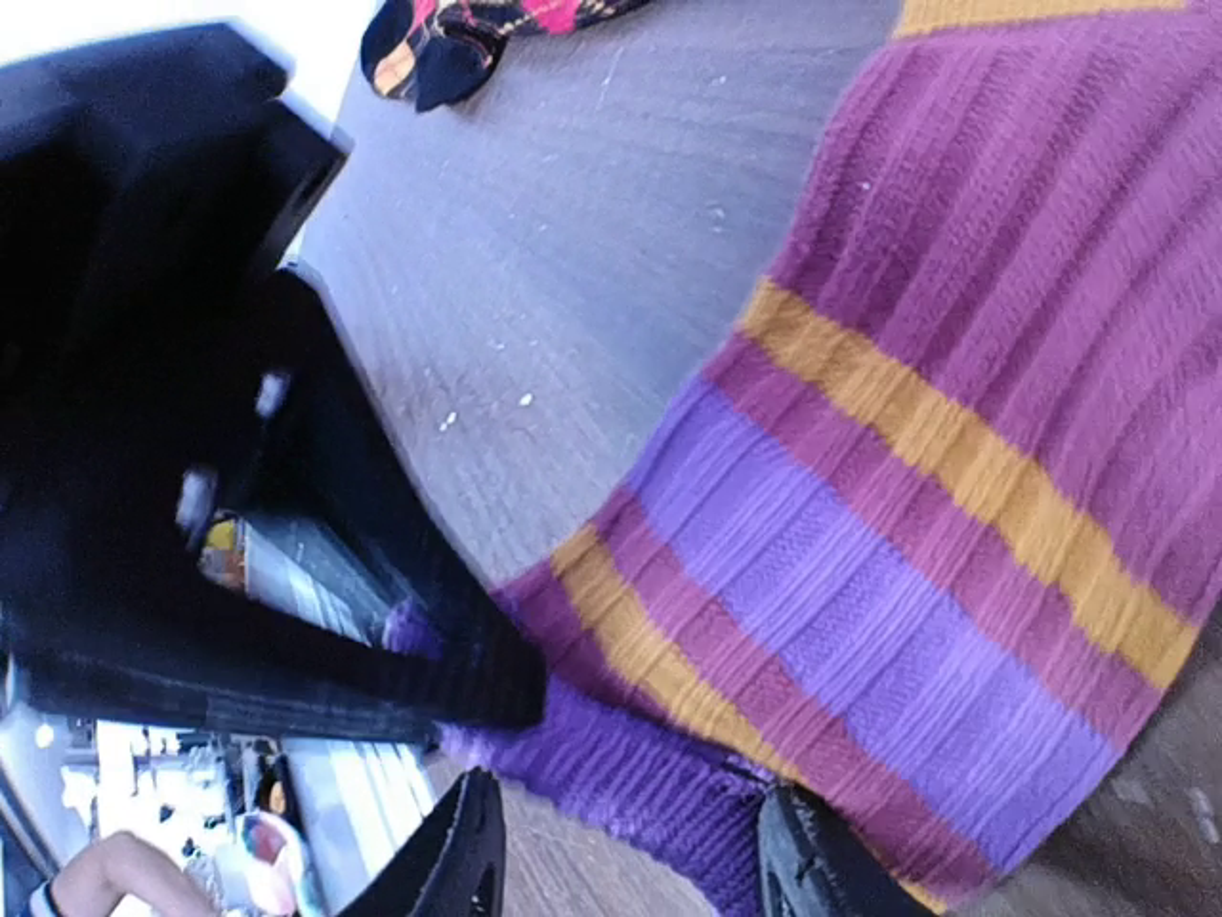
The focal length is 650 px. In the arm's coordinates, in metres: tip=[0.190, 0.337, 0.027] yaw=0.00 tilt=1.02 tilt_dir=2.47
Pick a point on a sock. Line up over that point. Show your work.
Sock: at (430, 52)
Spot straight below the gripper: (631, 801)
Offset right in the image: about -0.113 m
Offset up in the image: about 0.226 m
Image right, in the arm's axes = (cos(yaw), sin(yaw)) = (cos(0.00), sin(0.00)) = (1.000, 0.000)
Image up, in the arm's axes = (-sin(yaw), cos(yaw)) = (0.000, 1.000)
Move = offset right * image right + offset up * image up = -0.113 * (1.000, 0.000) + 0.226 * (0.000, 1.000) = (-0.113, 0.226) m
New position = tip + move = (0.190, 0.337) + (-0.113, 0.226) = (0.077, 0.563) m
Distance to move = sqrt((-0.113)^2 + 0.226^2) = 0.253 m
Lined up to begin with (within 0.02 m)? 0.253 >= 0.02, so no
